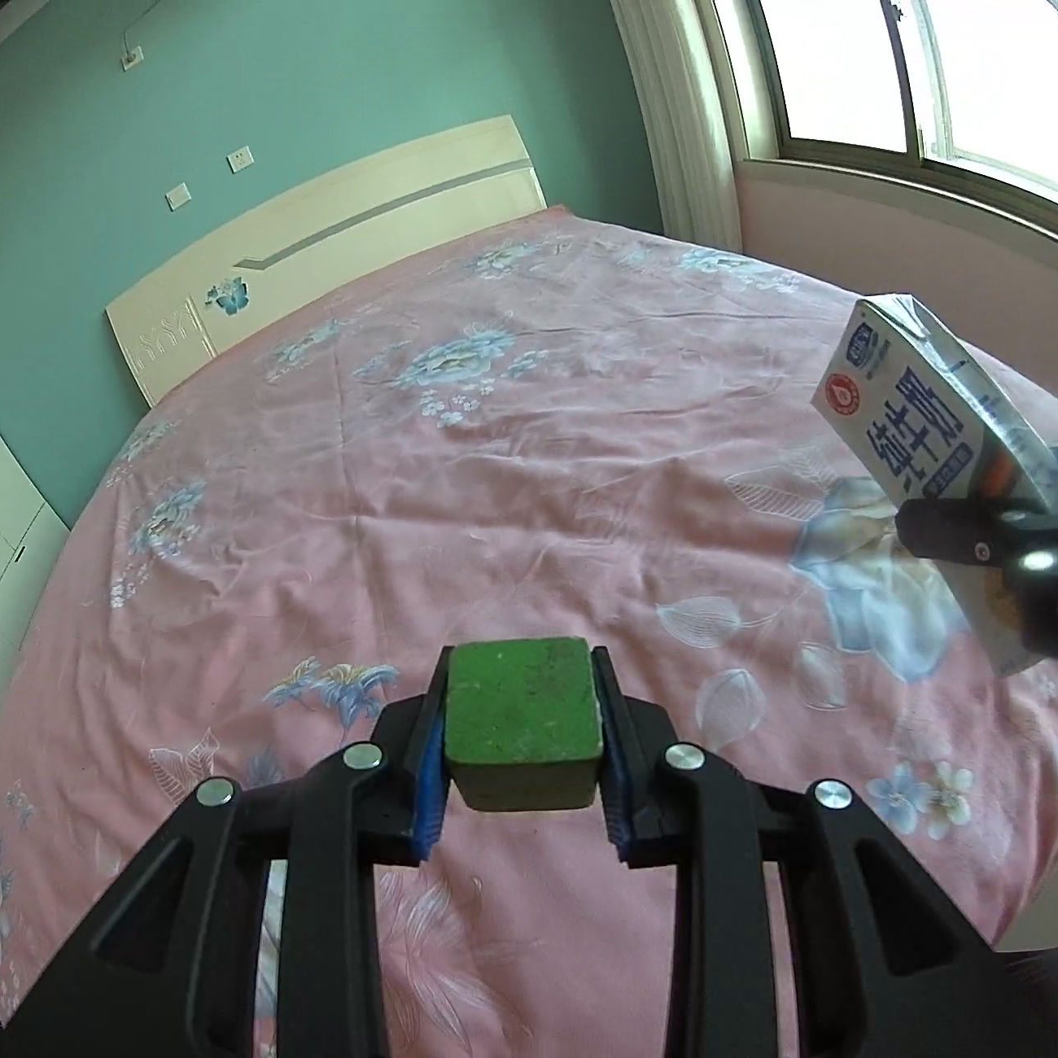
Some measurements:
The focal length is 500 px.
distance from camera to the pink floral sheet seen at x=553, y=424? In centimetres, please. approximately 56.5cm
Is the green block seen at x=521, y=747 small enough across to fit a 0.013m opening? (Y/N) N
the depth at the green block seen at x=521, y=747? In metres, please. approximately 0.085m
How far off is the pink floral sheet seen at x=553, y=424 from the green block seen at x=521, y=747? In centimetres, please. approximately 51.1cm
